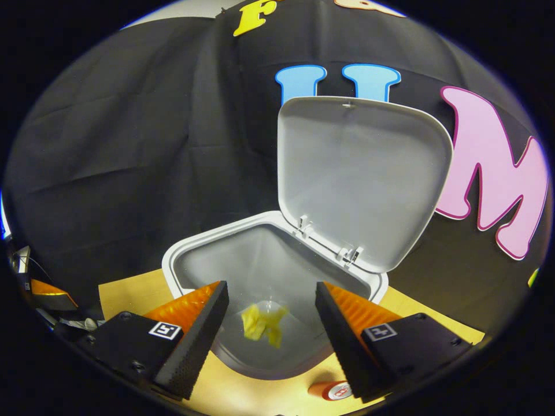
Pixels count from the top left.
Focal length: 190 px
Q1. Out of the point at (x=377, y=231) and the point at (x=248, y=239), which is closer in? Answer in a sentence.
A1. Comparing the point at (x=377, y=231) and the point at (x=248, y=239), the smaller distance from the camera belongs to the point at (x=377, y=231).

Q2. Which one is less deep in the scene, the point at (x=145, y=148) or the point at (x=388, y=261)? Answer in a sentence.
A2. When the point at (x=145, y=148) and the point at (x=388, y=261) are compared by distance to the camera, the closer is the point at (x=388, y=261).

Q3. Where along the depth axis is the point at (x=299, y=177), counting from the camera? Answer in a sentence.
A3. The range from the camera to the point at (x=299, y=177) is 24.6 cm.

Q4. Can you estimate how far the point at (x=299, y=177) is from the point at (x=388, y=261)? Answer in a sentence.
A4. The direct distance between the point at (x=388, y=261) and the point at (x=299, y=177) works out to 16.6 cm.

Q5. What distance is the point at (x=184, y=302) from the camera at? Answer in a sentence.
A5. From the lens, the point at (x=184, y=302) is about 9.8 cm away.

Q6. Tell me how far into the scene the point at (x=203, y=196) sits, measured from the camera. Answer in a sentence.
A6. Measured from the camera, the point at (x=203, y=196) is 68.6 cm away.

